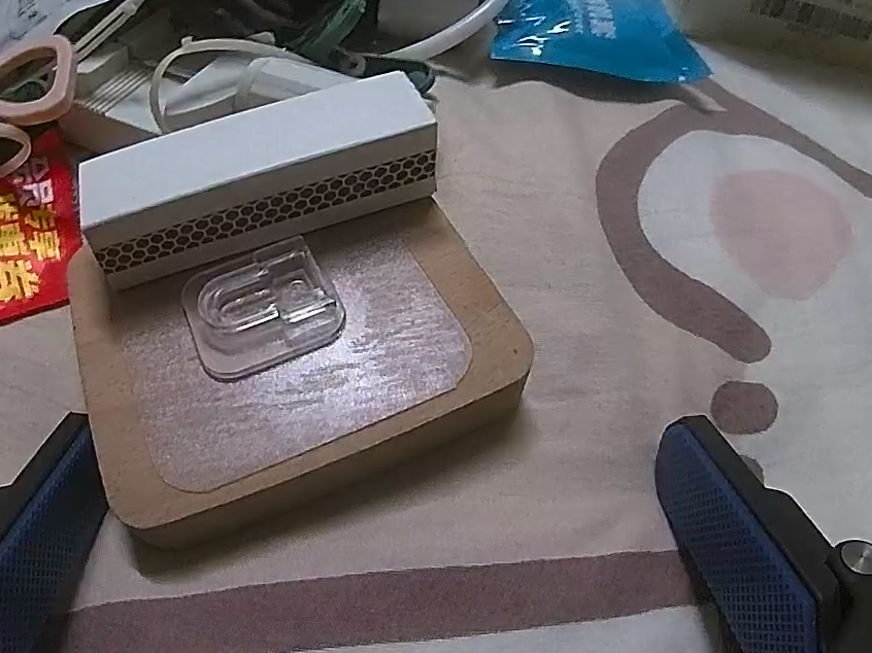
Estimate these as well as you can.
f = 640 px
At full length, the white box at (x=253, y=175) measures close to 6 cm.
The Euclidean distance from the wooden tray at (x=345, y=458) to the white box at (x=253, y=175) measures 5 cm.
